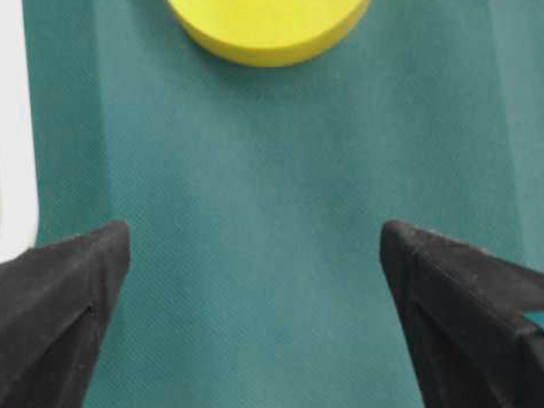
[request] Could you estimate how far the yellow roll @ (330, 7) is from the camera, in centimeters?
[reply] 22.9
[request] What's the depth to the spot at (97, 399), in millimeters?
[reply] 232
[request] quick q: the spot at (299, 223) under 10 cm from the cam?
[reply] no
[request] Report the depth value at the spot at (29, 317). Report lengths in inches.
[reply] 3.9
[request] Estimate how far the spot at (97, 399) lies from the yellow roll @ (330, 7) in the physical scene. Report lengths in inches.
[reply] 5.7
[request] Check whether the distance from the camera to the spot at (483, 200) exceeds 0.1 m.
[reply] yes
